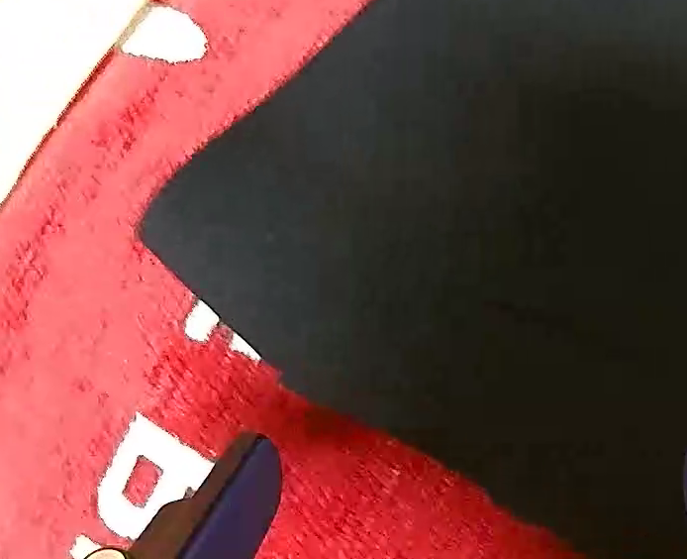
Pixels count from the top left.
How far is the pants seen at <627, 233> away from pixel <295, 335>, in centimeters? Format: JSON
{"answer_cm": 9.1}

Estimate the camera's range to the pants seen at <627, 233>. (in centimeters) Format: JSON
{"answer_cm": 15.0}

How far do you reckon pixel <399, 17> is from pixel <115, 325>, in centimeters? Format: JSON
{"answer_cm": 11.5}

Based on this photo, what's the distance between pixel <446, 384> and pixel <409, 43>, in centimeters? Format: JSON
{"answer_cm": 9.3}

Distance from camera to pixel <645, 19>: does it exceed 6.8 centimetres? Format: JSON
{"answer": true}

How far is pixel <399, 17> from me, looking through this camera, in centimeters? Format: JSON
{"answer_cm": 16.4}

